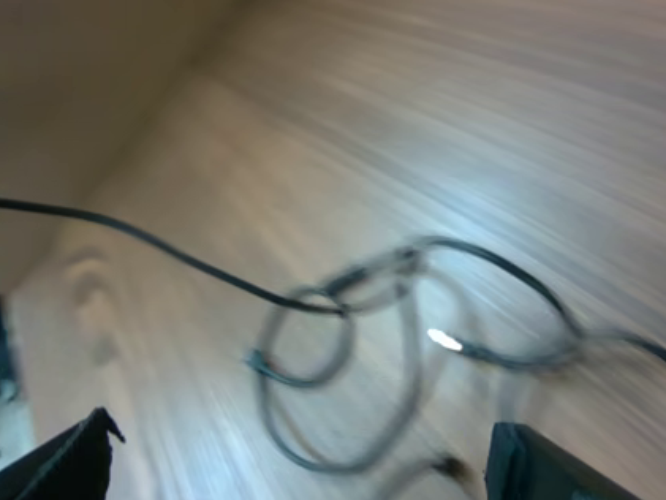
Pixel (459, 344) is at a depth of 0.390 m.
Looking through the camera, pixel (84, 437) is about 0.081 m away.
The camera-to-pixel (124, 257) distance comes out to 0.693 m.
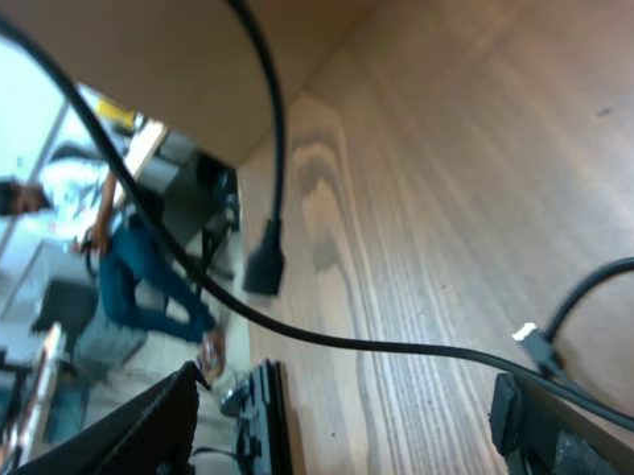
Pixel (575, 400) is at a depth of 0.243 m.
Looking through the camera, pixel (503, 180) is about 0.333 m away.
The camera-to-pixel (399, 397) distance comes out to 0.346 m.
